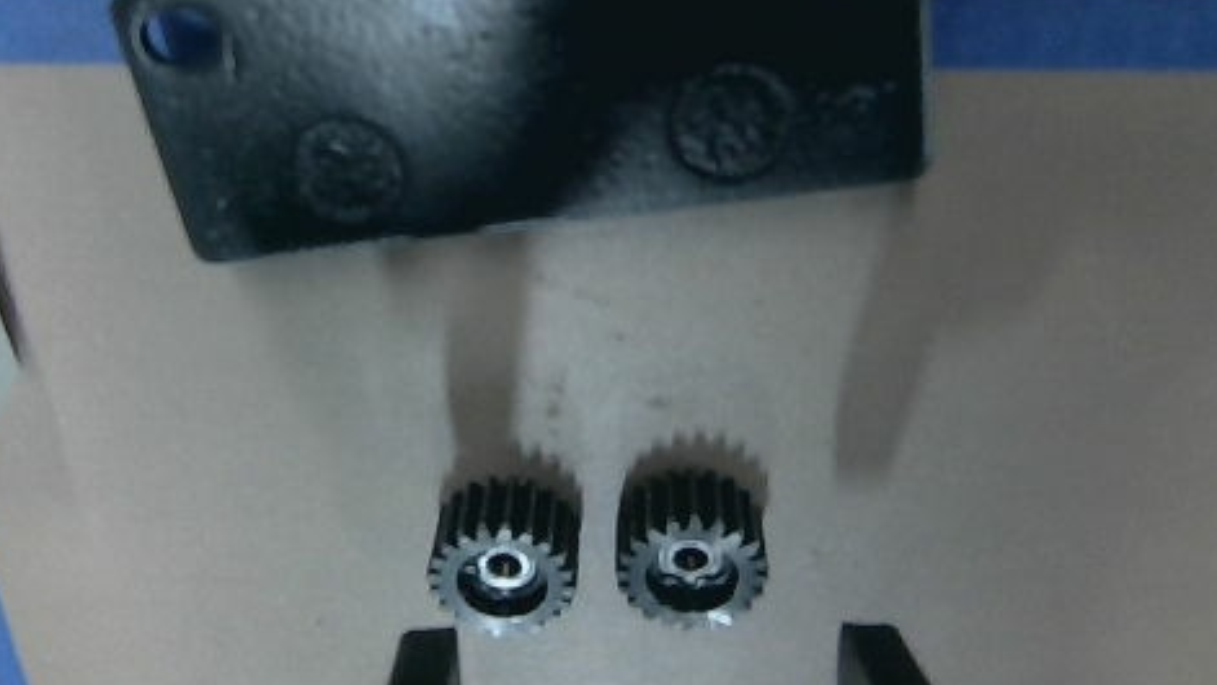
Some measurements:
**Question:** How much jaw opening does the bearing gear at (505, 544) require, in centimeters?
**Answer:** 2.0 cm

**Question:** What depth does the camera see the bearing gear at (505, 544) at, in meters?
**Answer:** 0.168 m

